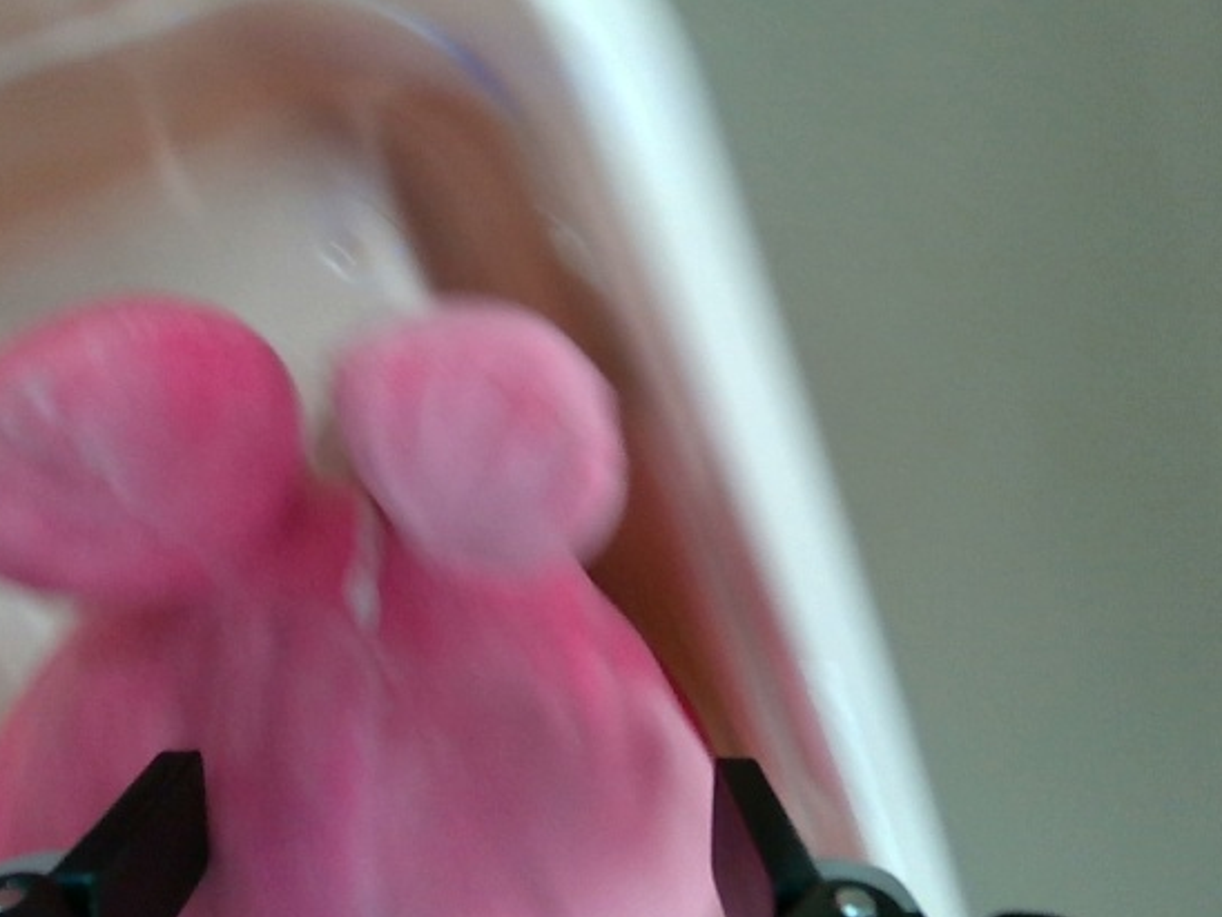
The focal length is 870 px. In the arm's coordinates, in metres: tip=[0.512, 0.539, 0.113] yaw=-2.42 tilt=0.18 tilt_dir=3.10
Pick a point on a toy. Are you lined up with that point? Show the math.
Toy: pixel (364, 708)
Going straight down, the gripper lands at: (468, 779)
Offset right in the picture ≈ -0.019 m
Offset up in the picture ≈ 0.017 m
Picture right, in the arm's axes = (cos(yaw), sin(yaw)) = (cos(-2.42), sin(-2.42)) = (-0.751, -0.661)
Picture up, in the arm's axes = (-sin(yaw), cos(yaw)) = (0.661, -0.751)
Move = offset right × picture right + offset up × picture up = -0.019 × (-0.751, -0.661) + 0.017 × (0.661, -0.751) = (0.026, 0.000) m
Goal = tip + move = (0.512, 0.539) + (0.026, 0.000) = (0.538, 0.539) m
Length of the move = √(0.026² + 0.000²) = 0.026 m
Lined up (within 0.02 m)? 0.026 ≥ 0.02, so no
